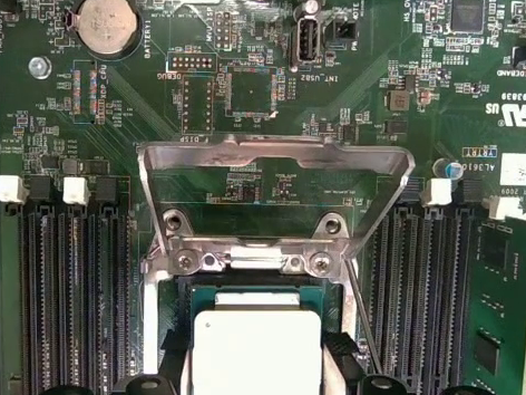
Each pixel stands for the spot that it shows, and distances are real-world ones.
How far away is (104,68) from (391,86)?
0.100 m

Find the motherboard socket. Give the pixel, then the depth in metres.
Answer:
(162, 291), 0.157 metres

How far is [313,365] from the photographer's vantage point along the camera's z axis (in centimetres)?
14.9

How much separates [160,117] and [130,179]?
0.080 feet

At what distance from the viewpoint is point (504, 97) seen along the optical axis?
16.2cm

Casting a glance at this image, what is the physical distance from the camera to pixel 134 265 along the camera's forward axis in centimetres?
15.5

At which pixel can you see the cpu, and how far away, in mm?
(256, 373), 147 mm

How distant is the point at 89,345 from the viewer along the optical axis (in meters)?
0.156

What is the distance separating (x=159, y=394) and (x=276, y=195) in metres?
0.079

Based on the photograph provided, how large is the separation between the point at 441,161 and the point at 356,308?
2.39 inches

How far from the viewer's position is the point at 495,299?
150 millimetres

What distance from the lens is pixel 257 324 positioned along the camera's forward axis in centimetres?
14.6

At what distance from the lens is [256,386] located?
0.484 ft

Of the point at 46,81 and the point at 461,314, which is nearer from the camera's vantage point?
the point at 46,81

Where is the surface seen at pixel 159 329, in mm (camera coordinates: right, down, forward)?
(-38, 48, 159)

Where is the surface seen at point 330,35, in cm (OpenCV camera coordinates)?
(2.3, -5.5, 14.8)

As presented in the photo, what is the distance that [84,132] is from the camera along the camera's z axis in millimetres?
149
